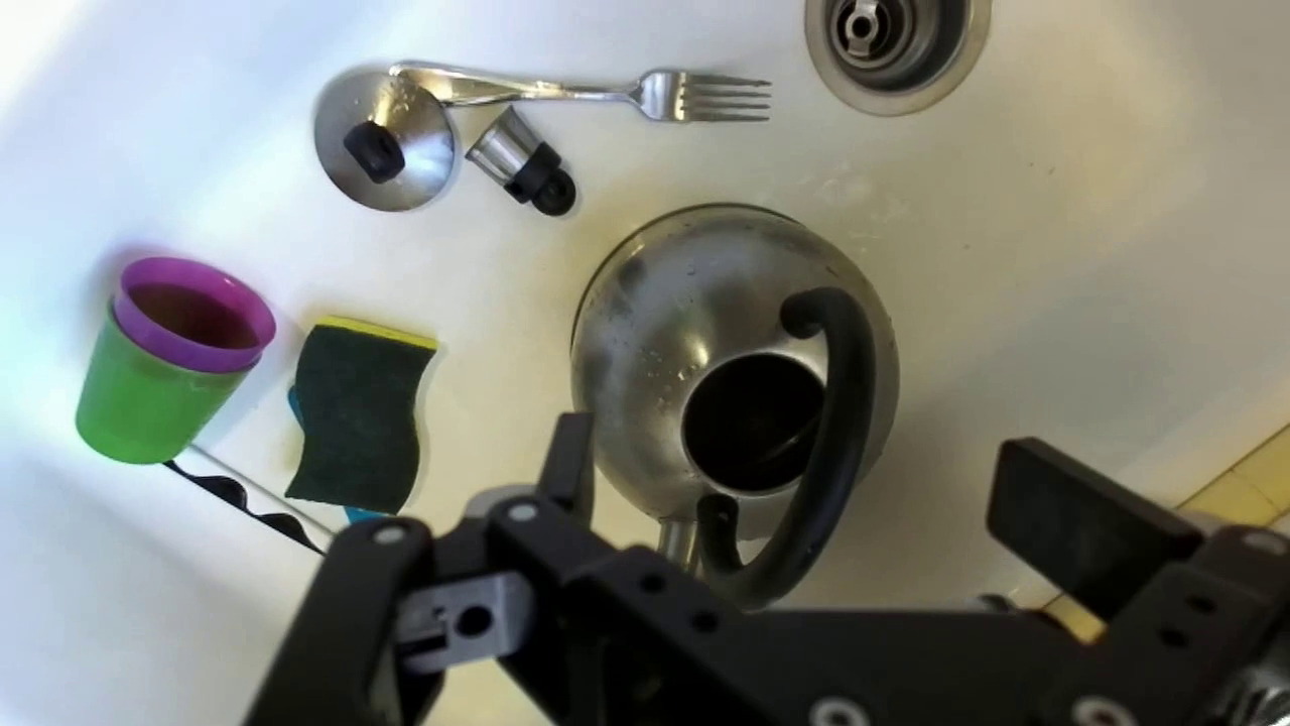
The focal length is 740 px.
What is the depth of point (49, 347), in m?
0.43
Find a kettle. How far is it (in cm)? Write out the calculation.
Position in the image: (640, 343)
Edge pixels: (642, 510), (825, 240)
Span in the image = sqrt((825 - 642)^2 + (510 - 240)^2) = 326 px
Physical span ≈ 17.6 cm
Depth = focal length * physical span / span in the image = 740 * 17.6 / 326 = 40.0 cm
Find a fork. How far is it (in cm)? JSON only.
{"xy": [656, 96], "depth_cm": 42.2}
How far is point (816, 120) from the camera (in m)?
0.45
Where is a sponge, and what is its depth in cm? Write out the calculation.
Position in the image: (359, 413)
Edge pixels: (342, 505), (371, 323)
Span in the image = sqrt((371 - 342)^2 + (505 - 323)^2) = 184 px
Physical span ≈ 11.8 cm
Depth = focal length * physical span / span in the image = 740 * 11.8 / 184 = 47.5 cm
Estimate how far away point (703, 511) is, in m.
0.37
